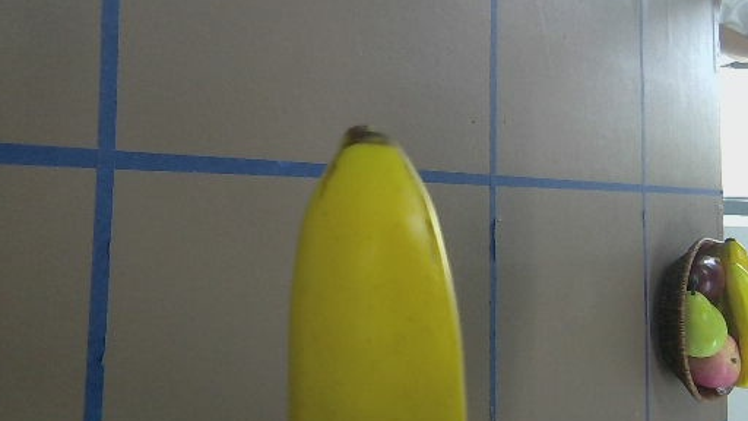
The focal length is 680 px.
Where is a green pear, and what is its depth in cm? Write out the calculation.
Location: (704, 323)
Edge pixels: (706, 297), (706, 355)
Span in pixels = 355 - 297 = 58 px
Actual span ≈ 7.6 cm
Distance = focal length × actual span / span in pixels = 680 × 7.6 / 58 = 89.1 cm
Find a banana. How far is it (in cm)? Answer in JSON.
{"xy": [377, 401], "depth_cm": 13.0}
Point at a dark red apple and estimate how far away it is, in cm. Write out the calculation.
Location: (704, 279)
Edge pixels: (690, 270), (723, 281)
Span in pixels = √((723 - 690)² + (281 - 270)²) = 35 px
Actual span ≈ 5.0 cm
Distance = focal length × actual span / span in pixels = 680 × 5.0 / 35 = 97.1 cm
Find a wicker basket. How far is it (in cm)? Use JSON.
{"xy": [672, 284], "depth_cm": 94.1}
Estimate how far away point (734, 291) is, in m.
0.928
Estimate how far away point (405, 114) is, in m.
0.544
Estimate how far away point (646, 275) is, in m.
0.921
